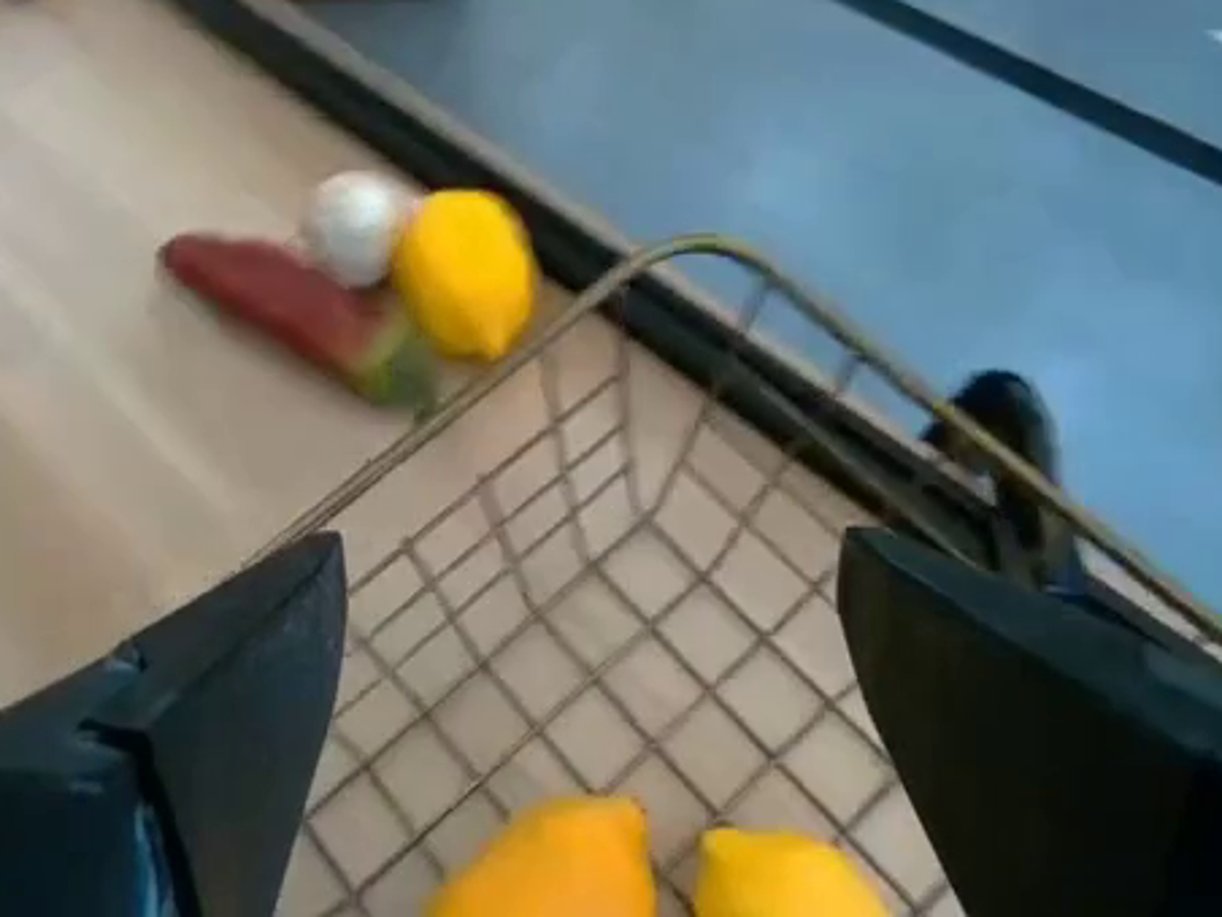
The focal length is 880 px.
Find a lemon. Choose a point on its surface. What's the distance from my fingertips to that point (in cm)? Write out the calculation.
Where the fingertips would meet: pixel (582, 576), depth ≈ 10.9 cm
Lemon: pixel (774, 875), depth ≈ 23.1 cm
Ahead = object depth - fingertip depth = 23.1 - 10.9 = 12.2 cm
Right of the fingertips ≈ 6.3 cm
Down from the fingertips ≈ 10.0 cm
Straight-line distance = √(ahead² + right² + down²) = √(12.2² + 6.3² + 10.0²) = 17.0 cm
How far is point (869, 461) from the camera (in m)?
0.318
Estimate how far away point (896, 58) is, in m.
1.586
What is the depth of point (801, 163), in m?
1.494
